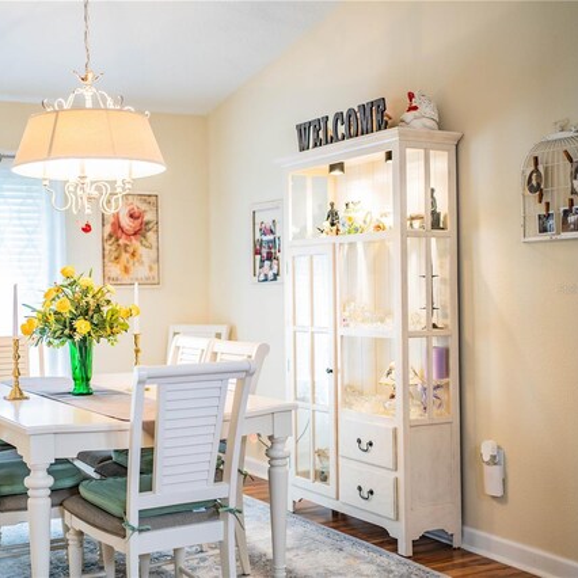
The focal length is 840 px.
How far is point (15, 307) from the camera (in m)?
3.513
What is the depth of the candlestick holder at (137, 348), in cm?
376.6
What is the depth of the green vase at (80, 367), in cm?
367.0
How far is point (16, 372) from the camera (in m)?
3.553
